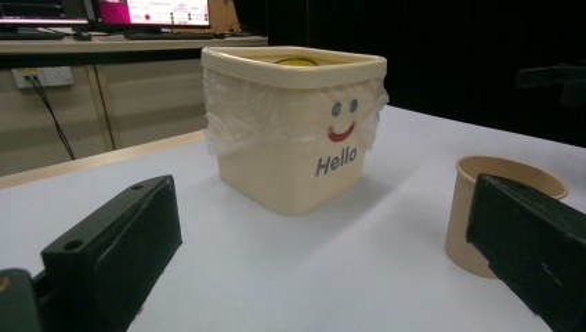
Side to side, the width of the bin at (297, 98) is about 19cm.
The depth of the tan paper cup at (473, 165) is 26cm.
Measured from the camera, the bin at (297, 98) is 24cm away.
